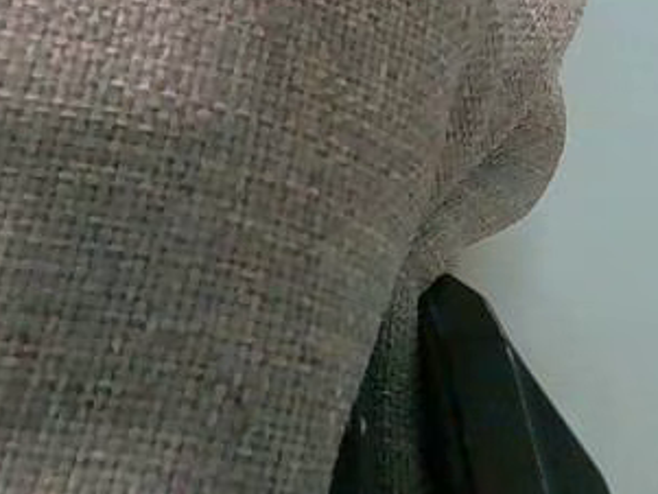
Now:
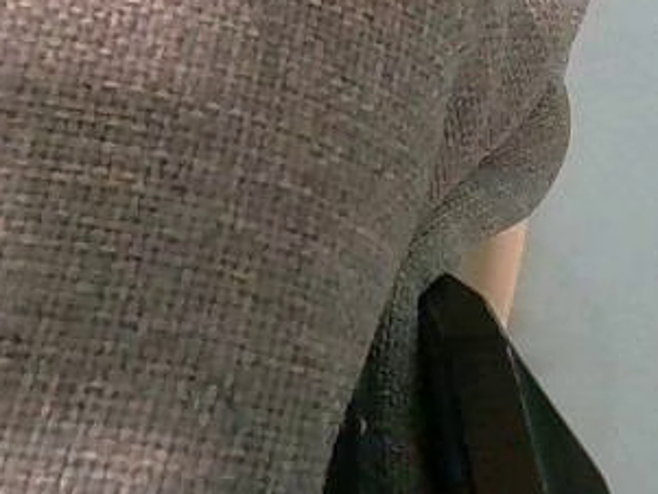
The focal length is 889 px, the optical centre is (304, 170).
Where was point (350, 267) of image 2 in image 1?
moved
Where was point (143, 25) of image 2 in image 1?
moved
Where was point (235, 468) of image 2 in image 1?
moved
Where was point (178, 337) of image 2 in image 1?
moved
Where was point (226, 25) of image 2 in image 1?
moved
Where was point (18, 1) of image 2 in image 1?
moved
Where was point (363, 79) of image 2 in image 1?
moved
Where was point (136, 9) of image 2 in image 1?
moved
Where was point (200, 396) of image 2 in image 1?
moved
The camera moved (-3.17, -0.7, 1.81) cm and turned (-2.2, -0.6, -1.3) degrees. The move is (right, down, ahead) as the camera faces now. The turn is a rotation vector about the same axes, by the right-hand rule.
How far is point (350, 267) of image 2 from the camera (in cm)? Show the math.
Same point in image 1: it moved, so can't triangulate
Depth: about 6.6 cm
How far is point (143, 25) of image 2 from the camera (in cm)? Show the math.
Same point in image 1: it moved, so can't triangulate
Depth: about 6.2 cm
